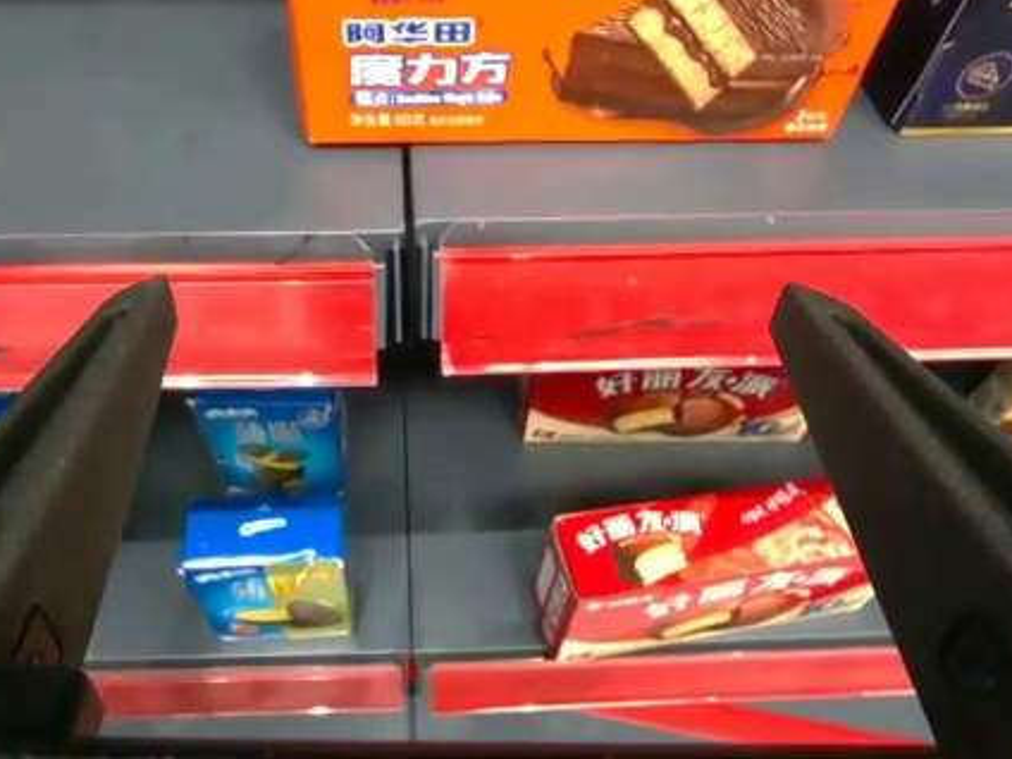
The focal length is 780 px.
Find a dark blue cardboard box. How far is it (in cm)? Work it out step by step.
Position in the image: (266, 564)
Edge pixels: (182, 573), (344, 562)
Size in the image = √((344 − 182)² + (573 − 562)²) = 162 px
Real size ≈ 9.6 cm
Distance = focal length × real size ÷ size in the image = 780 × 9.6 ÷ 162 = 46.2 cm
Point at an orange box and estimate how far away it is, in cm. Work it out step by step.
Position in the image: (509, 20)
Edge pixels: (292, 21), (886, 21)
Size in the image = 886 − 292 = 594 px
Real size ≈ 17.4 cm
Distance = focal length × real size ÷ size in the image = 780 × 17.4 ÷ 594 = 22.8 cm
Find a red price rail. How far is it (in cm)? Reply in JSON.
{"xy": [1003, 244], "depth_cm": 23.3}
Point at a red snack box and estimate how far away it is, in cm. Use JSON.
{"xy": [669, 571], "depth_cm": 47.0}
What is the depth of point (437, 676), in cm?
54.0
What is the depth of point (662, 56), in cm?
23.5
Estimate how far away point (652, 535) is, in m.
0.48
